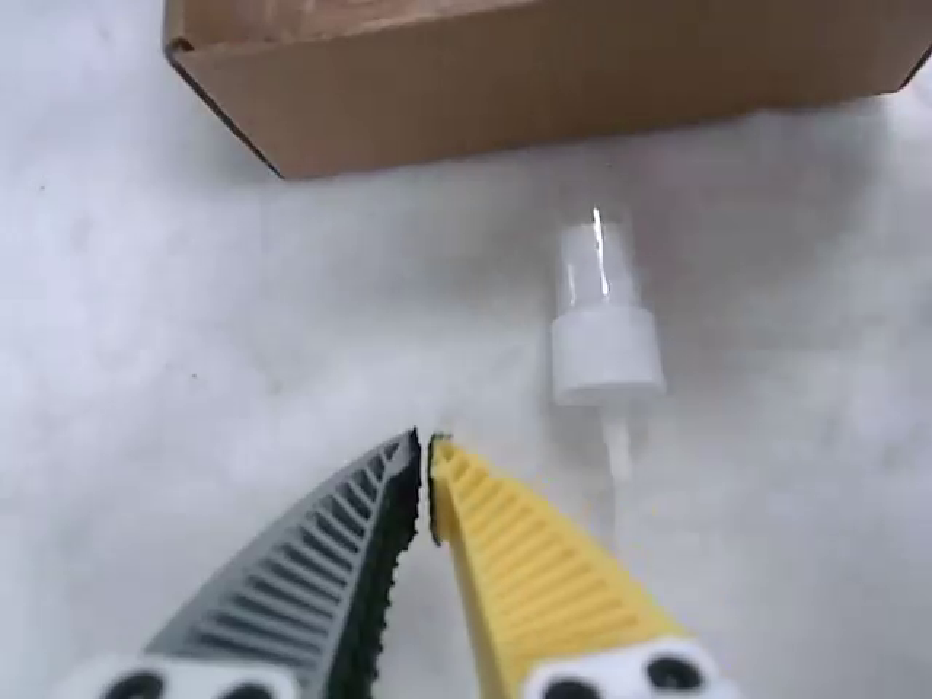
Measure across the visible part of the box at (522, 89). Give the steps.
True size ~ 16.4 cm
Edge pixels: (194, 89), (899, 89)
Apparent size = 899 - 194 = 705 px
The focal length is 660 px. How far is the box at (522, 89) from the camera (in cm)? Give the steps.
Depth = focal length * true size / apparent size = 660 * 16.4 / 705 = 15.4 cm
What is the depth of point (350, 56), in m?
0.138
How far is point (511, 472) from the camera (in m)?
0.154
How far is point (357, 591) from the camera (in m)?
0.091
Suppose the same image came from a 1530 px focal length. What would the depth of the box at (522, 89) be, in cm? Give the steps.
Depth = focal length * true size / apparent size = 1530 * 16.4 / 705 = 35.6 cm
